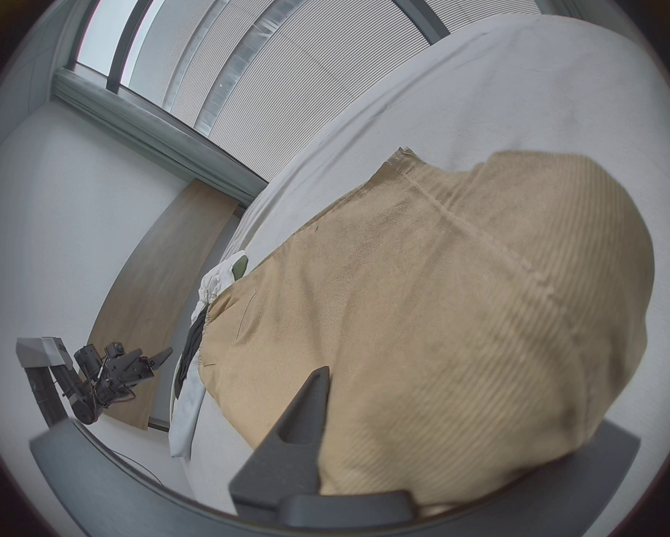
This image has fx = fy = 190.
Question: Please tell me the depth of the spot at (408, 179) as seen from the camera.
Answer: approximately 14.4cm

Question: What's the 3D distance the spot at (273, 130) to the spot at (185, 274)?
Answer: approximately 99.2cm

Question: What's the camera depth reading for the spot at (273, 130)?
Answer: approximately 99.4cm

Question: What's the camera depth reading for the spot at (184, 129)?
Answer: approximately 88.7cm

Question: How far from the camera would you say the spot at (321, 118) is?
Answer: approximately 92.7cm

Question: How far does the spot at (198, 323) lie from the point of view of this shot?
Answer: approximately 46.3cm

